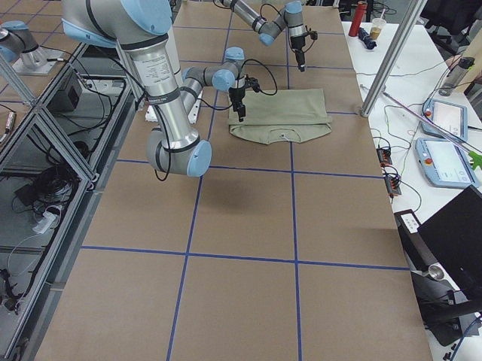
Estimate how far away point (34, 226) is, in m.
1.840
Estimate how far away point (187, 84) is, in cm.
106.2
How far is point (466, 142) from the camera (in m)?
1.461
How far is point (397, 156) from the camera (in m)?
1.418
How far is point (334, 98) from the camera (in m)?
1.521
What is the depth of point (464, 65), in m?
1.549
